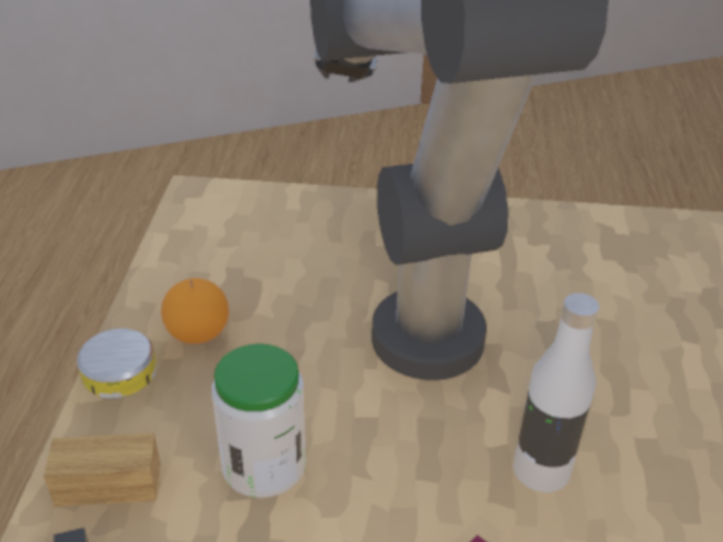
- Is point (142,341) set back farther from the camera than point (433,107)?
- yep
- By how much does the camera's distance to the can @ (116,364) exceed its distance to the bottle @ (558,401)?
- 16.5 cm
- depth of the block @ (102,469)
- 84.1 cm
- Please determine how far apart the block @ (102,469) and the bottle @ (558,401) are.
- 44.0 cm
- how far away is point (430,316) from the camera in this shot
- 97.8 cm
